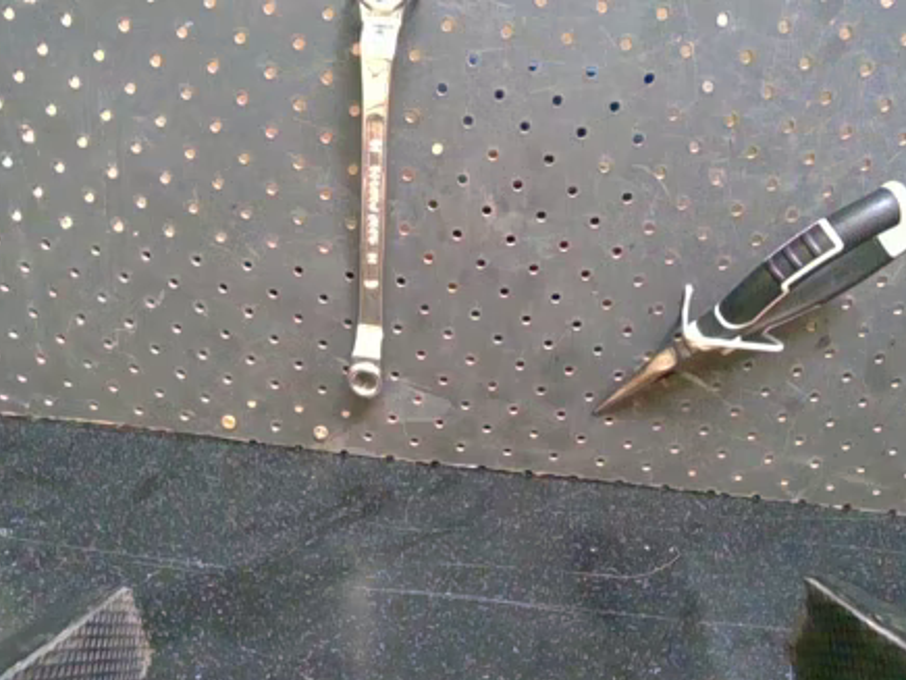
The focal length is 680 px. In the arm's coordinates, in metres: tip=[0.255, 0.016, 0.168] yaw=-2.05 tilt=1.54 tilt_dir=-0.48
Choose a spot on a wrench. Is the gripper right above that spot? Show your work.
Wrench: pixel (366, 198)
Spot straight below the gripper: below the image
Offset right in the image ≈ -0.055 m
Offset up in the image ≈ 0.245 m
Image right, in the arm's axes = (cos(yaw), sin(yaw)) = (cos(-2.05), sin(-2.05)) = (-0.461, -0.887)
Image up, in the arm's axes = (-sin(yaw), cos(yaw)) = (0.887, -0.461)
Move = offset right × image right + offset up × image up = -0.055 × (-0.461, -0.887) + 0.245 × (0.887, -0.461) = (0.243, -0.064) m
Target = tip + move = (0.255, 0.016) + (0.243, -0.064) = (0.498, -0.048) m
Length of the move = √(0.243² + (-0.064)²) = 0.251 m
Lined up (within 0.02 m)? 0.251 ≥ 0.02, so no
